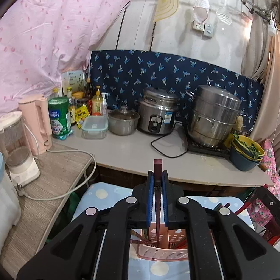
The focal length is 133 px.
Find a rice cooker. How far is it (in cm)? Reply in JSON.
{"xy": [157, 114], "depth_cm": 72.5}
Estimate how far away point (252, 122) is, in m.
0.862
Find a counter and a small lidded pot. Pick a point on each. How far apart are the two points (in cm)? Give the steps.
Counter: at (135, 153), depth ≈ 63.0 cm
Small lidded pot: at (122, 120), depth ≈ 69.1 cm
Gap across the image ≈ 18.5 cm
Depth gap = 69.1 - 63.0 = 6.1 cm
Total distance = √(gap across the image² + depth gap²) = √(18.5² + 6.1²) = 19.5 cm
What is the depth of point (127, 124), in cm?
71.2
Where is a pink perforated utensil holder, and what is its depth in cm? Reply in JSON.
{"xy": [163, 252], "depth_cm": 20.2}
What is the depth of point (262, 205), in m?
0.648
